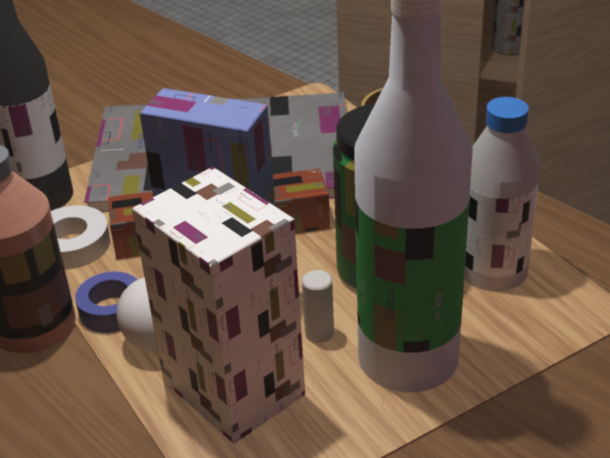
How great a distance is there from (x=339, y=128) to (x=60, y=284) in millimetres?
244

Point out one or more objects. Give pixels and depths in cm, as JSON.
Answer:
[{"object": "box", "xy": [223, 300], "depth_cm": 63.9}, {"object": "cylinder", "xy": [318, 306], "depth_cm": 76.8}]

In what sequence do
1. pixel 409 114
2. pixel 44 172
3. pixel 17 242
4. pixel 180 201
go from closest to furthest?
pixel 409 114 → pixel 180 201 → pixel 17 242 → pixel 44 172

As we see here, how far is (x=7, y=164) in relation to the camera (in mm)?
726

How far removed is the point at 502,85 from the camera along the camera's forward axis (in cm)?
217.9

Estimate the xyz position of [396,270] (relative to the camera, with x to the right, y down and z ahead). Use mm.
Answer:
(61, 27, 680)

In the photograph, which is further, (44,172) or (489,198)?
(44,172)

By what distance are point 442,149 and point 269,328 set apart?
0.166 m

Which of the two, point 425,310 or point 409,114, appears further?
point 425,310

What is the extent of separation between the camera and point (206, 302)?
64.6cm

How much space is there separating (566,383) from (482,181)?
0.161m

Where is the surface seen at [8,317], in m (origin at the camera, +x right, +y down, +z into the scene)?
(-0.224, 0.067, 0.776)

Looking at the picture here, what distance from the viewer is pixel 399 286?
2.256 ft

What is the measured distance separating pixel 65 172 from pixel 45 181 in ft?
0.078

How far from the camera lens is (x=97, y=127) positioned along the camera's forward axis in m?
1.062

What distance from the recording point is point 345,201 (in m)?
0.786

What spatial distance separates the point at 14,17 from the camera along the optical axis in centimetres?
85.2

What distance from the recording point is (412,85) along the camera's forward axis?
61.9 cm
